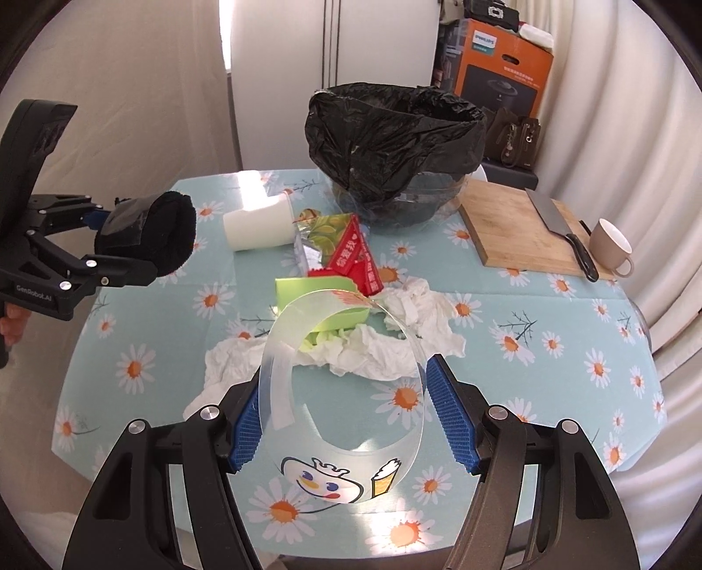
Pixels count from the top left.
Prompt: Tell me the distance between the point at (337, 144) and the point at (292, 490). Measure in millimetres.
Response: 359 mm

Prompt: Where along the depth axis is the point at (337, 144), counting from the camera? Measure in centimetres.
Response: 28.3 cm

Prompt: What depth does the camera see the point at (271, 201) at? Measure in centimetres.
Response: 32.3 cm

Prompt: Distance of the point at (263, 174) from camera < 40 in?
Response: yes

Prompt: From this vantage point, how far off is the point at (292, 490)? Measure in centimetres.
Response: 18.1 cm

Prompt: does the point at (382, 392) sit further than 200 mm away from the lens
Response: yes

